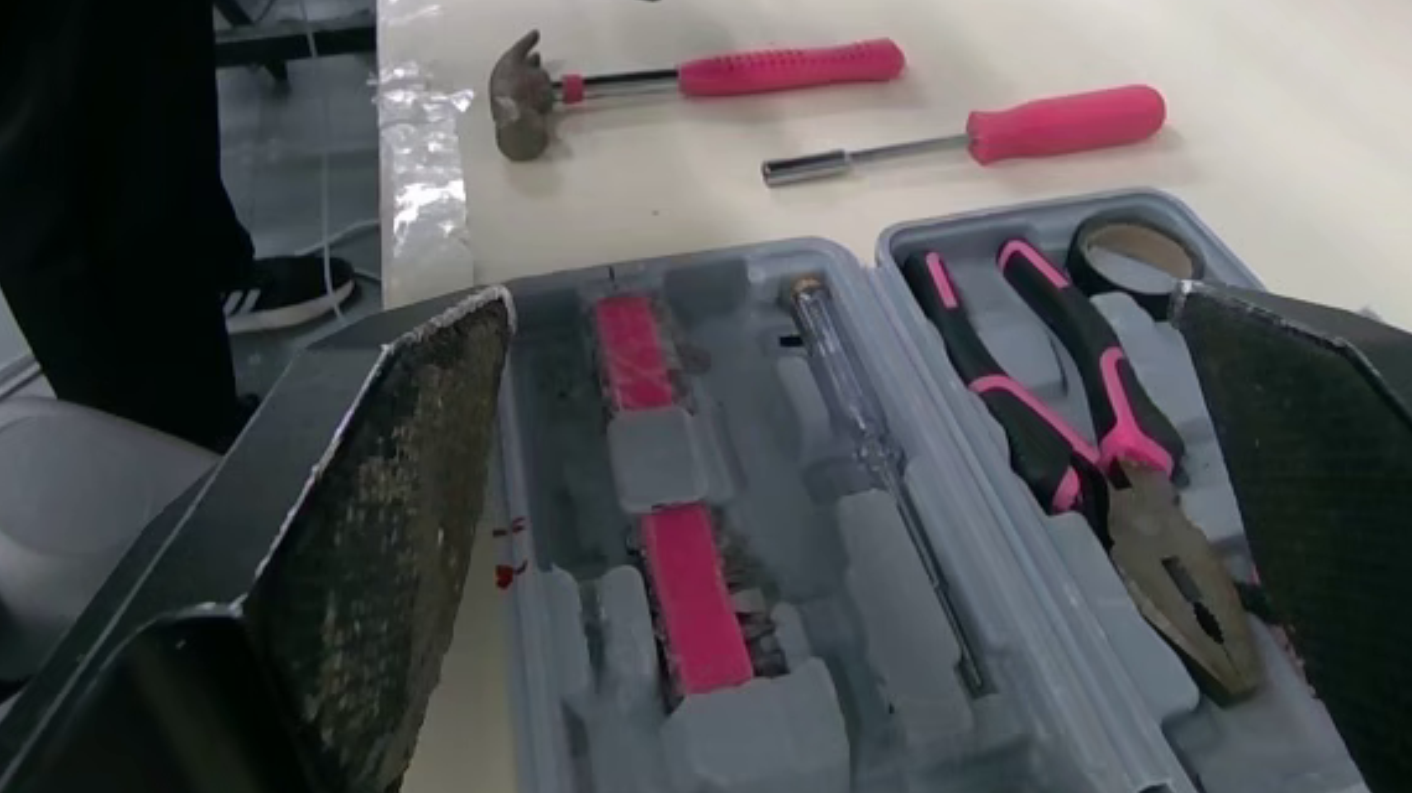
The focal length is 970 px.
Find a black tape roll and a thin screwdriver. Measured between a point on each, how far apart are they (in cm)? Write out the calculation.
Black tape roll: pixel (1128, 251), depth: about 32.4 cm
Thin screwdriver: pixel (1101, 120), depth: about 37.9 cm
Difference across the image: about 5.3 cm
Depth difference = 37.9 - 32.4 = 5.5 cm
Distance = sqrt(difference across the image^2 + depth difference^2) = sqrt(5.3^2 + 5.5^2) = 7.6 cm
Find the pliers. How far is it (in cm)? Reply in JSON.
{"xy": [1115, 481], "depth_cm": 25.0}
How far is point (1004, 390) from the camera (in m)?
0.272
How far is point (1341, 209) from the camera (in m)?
0.373
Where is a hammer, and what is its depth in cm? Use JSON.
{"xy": [521, 95], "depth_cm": 38.7}
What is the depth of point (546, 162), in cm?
37.6
